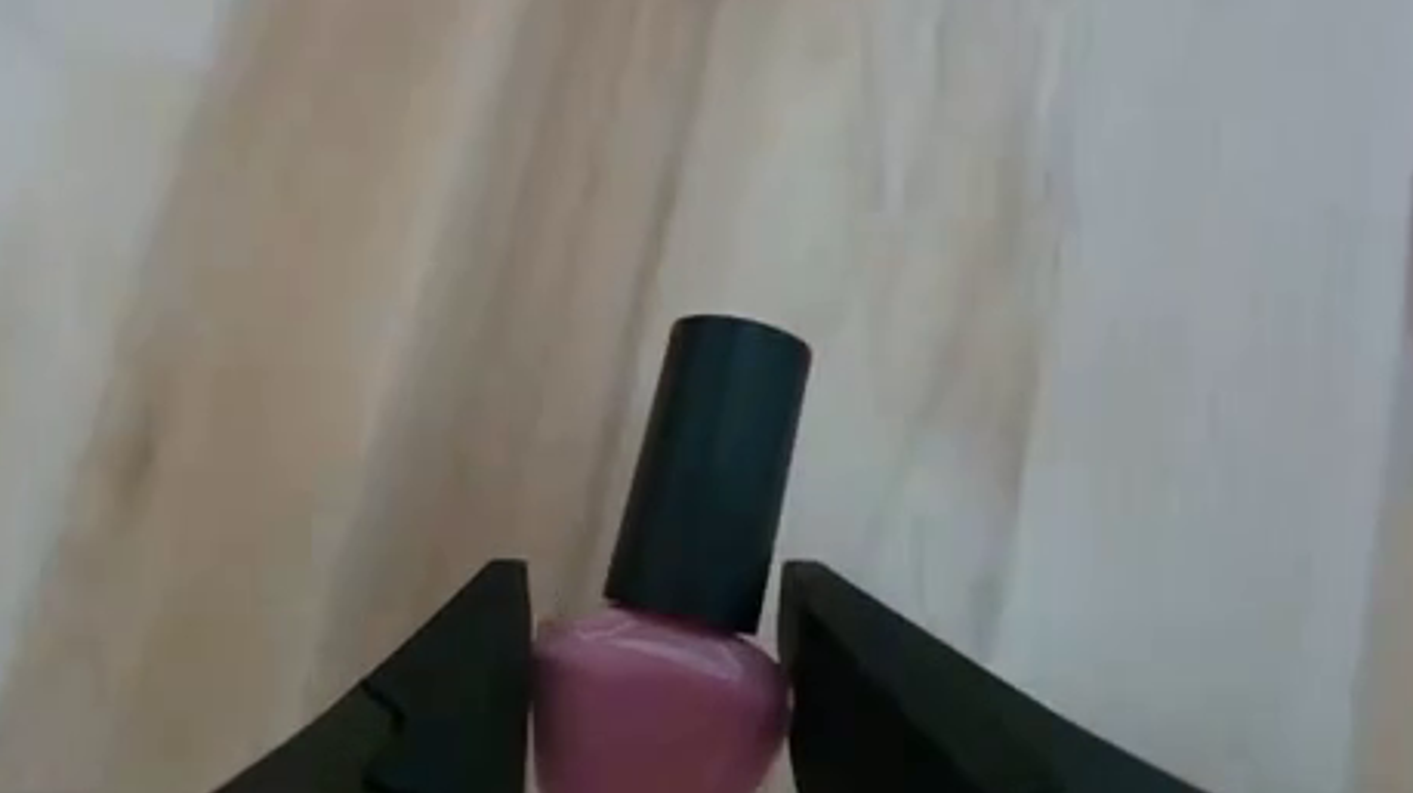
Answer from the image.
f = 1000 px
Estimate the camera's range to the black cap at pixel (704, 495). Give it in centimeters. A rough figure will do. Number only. 10
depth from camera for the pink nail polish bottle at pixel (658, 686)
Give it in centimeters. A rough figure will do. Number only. 9
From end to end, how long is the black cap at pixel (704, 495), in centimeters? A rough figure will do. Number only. 3
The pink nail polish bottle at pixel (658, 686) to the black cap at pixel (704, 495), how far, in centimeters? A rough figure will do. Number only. 2
